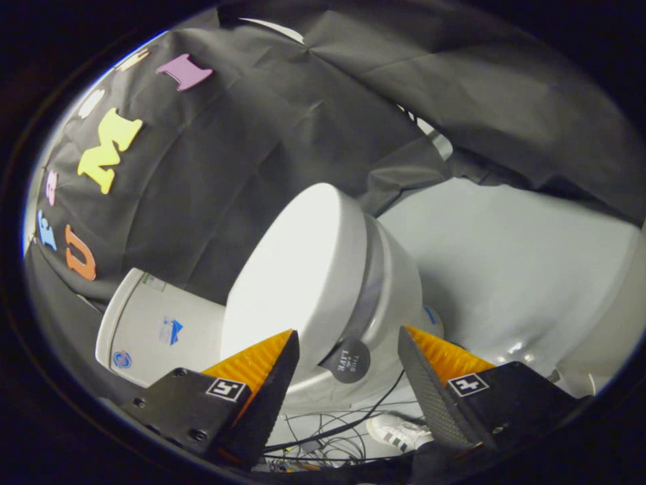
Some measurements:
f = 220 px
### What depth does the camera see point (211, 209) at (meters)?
0.860 m

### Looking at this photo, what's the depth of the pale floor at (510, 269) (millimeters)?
346 mm

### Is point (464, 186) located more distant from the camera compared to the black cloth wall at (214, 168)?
nope

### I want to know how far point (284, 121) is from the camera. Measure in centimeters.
73.2 cm

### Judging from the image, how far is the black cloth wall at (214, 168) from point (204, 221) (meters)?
0.274 m

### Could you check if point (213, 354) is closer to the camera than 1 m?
yep

